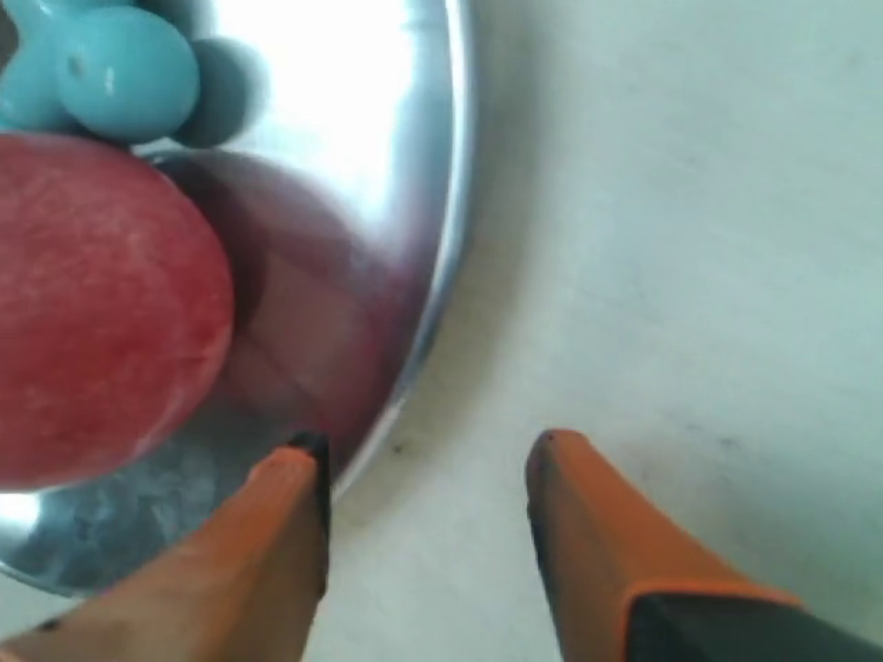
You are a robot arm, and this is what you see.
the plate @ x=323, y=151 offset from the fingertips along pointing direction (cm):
6.5
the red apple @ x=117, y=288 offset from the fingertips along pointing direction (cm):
2.9
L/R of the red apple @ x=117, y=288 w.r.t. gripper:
left
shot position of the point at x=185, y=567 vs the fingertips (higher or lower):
lower
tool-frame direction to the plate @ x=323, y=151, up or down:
up
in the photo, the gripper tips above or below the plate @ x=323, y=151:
below
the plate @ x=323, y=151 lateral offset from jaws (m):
0.027 to the left
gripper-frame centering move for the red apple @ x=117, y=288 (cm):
6.4 to the left, 2.6 up
